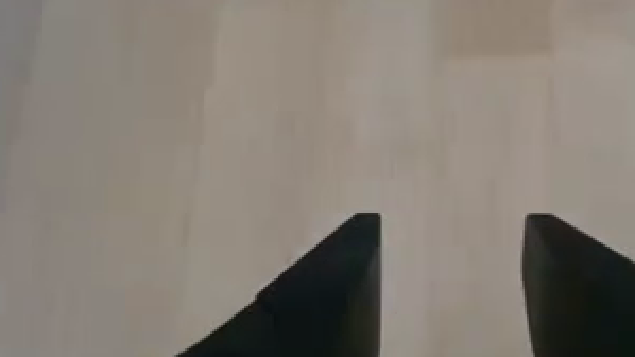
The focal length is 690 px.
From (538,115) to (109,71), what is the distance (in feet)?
0.611

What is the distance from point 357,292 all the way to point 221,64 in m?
0.227

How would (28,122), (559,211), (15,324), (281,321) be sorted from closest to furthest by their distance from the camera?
(281,321), (559,211), (15,324), (28,122)

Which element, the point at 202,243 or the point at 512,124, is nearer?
the point at 512,124

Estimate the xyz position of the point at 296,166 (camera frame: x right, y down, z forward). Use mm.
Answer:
(-8, -5, 270)

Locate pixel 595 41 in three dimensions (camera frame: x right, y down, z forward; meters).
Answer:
(0.104, -0.051, 0.244)

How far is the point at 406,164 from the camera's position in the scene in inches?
10.08

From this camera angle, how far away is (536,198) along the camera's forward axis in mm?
238

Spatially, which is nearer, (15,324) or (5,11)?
(15,324)

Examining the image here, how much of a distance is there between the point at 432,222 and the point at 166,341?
109 millimetres

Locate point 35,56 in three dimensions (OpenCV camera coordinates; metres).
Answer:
(-0.129, -0.057, 0.327)

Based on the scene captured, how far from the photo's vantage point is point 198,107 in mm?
291

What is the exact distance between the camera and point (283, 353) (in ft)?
0.212

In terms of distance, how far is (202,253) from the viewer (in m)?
0.274

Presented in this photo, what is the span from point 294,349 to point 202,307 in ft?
0.686

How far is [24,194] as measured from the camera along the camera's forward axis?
1.011ft

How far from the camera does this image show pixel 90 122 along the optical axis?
307 millimetres

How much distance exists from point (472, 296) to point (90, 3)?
0.218 meters

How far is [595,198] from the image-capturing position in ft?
0.758

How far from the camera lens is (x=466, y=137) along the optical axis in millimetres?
251

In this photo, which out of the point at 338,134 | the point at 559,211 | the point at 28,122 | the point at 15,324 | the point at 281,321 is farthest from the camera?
the point at 28,122

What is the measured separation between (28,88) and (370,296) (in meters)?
0.279

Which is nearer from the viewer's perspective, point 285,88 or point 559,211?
point 559,211
